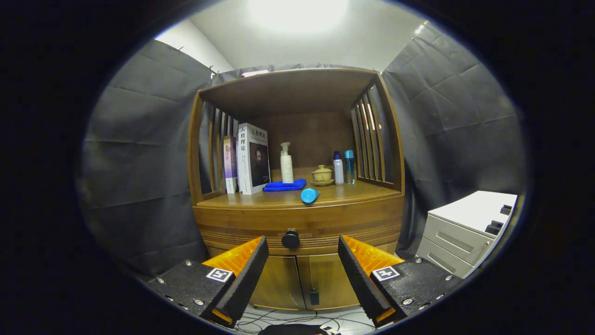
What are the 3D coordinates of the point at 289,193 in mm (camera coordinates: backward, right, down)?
(-458, -38, 70)

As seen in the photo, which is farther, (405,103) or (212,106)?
(405,103)

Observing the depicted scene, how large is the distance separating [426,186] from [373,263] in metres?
1.228

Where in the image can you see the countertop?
(353, 190)

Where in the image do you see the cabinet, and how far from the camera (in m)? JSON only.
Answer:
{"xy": [297, 223], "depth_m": 0.312}

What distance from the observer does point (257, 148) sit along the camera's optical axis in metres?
0.536

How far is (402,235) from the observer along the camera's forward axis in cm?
101.5

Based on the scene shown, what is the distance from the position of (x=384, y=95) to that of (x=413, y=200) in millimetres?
1095

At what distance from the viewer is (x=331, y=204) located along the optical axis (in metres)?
0.313

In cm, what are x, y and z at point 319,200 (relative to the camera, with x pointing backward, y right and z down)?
(-33.7, 4.0, 7.0)

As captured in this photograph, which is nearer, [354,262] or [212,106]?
[354,262]

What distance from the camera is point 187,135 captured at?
83.1 centimetres

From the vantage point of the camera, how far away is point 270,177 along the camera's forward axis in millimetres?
681

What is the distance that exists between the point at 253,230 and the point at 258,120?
0.580 m

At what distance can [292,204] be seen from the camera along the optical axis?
0.322 metres

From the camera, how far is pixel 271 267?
1.028 ft

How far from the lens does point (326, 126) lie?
669 mm

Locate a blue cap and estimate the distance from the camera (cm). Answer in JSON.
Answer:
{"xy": [309, 195], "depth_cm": 31.3}

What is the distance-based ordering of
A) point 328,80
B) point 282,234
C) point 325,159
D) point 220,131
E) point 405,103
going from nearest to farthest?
point 282,234 → point 328,80 → point 220,131 → point 325,159 → point 405,103

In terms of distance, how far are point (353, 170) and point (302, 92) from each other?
0.380 m
